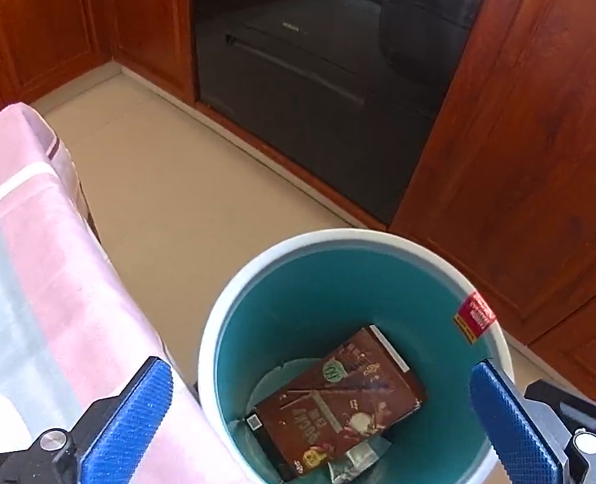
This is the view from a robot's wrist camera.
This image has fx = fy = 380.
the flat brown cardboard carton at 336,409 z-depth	37.6 centimeters
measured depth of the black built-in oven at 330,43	55.3 centimeters
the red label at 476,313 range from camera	28.3 centimeters
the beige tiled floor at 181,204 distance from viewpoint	87.3 centimeters
